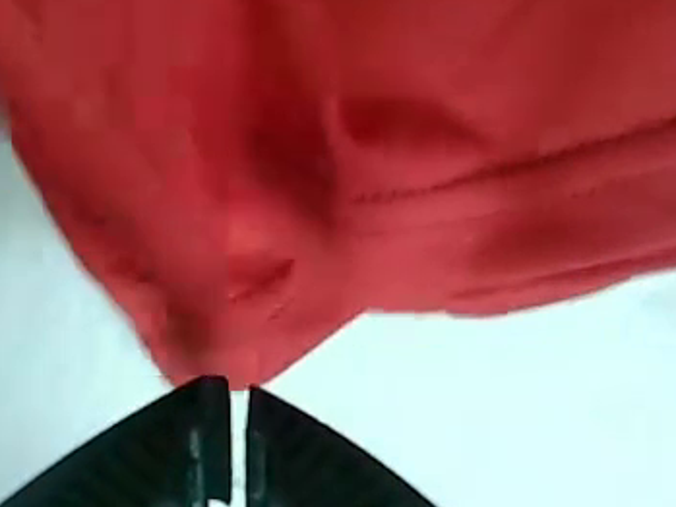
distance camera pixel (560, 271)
Pixel (560, 271) sits 0.160 m from the camera.
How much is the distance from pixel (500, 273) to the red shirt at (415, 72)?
Pixel (500, 273) and the red shirt at (415, 72) sit about 0.041 m from each other.
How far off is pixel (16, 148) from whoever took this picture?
In this image, the depth of pixel (16, 148) is roughly 0.146 m.
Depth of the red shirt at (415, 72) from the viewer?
The image puts the red shirt at (415, 72) at a depth of 0.143 m.
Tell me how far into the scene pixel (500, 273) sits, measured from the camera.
Seen from the camera, pixel (500, 273) lies at a depth of 0.160 m.
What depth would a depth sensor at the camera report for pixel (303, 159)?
Pixel (303, 159) sits 0.148 m from the camera.
